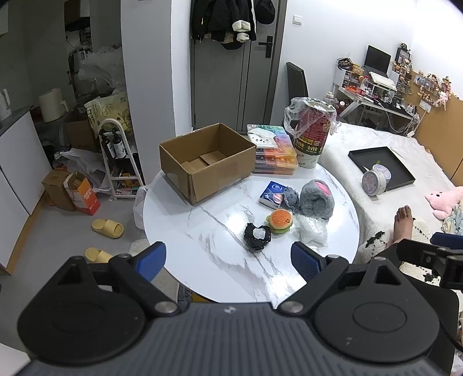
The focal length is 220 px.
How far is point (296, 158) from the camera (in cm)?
65.9
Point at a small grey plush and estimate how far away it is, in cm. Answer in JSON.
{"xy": [317, 201], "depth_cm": 48.0}
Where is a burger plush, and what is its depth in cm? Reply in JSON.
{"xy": [280, 219], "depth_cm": 45.6}
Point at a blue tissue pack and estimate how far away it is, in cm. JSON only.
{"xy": [270, 197], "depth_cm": 52.0}
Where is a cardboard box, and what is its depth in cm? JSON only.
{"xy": [205, 159], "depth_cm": 63.4}
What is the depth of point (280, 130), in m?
0.710
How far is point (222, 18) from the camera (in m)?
1.197
